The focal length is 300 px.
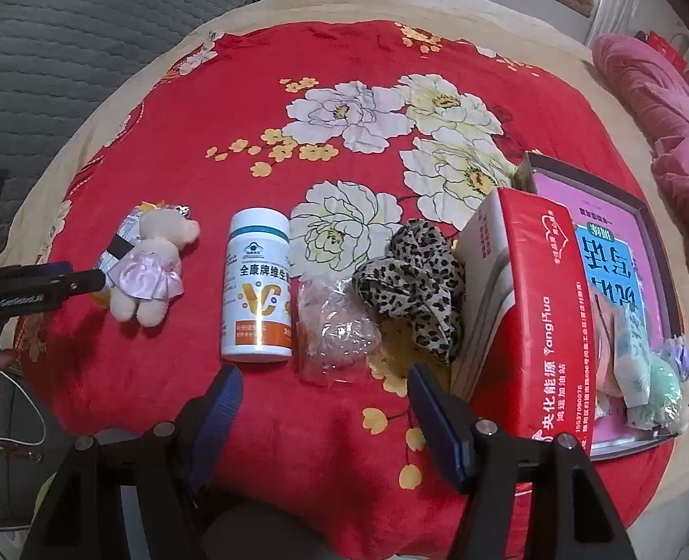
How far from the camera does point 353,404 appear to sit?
0.19 metres

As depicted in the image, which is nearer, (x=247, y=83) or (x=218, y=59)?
(x=247, y=83)

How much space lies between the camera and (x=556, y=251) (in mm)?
147

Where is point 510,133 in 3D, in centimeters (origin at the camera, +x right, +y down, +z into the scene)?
(22.6, -19.8, 32.0)

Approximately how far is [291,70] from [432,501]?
0.56 m

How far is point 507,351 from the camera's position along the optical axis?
0.13m

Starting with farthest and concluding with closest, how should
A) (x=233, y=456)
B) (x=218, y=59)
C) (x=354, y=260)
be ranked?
(x=218, y=59) → (x=354, y=260) → (x=233, y=456)

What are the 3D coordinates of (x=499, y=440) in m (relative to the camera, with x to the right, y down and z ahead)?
(0.046, 0.046, 0.069)

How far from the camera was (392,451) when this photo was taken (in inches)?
6.73

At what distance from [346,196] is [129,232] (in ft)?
0.69

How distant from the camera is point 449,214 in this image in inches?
10.00

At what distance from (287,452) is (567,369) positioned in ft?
0.58

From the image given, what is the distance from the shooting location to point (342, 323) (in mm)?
185

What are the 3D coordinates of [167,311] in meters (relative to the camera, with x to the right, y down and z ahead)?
(-0.149, 0.025, 0.219)

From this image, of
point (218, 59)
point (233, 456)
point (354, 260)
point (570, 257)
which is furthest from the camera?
point (218, 59)

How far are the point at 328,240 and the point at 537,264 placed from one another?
0.526ft

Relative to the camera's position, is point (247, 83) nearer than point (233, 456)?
No

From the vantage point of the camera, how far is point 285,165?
28.9 centimetres

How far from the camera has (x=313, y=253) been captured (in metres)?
0.24

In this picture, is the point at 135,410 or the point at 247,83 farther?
the point at 247,83

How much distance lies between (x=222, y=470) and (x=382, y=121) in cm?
38.4

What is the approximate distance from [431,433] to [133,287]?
0.22 m

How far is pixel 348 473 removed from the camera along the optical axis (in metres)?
0.16
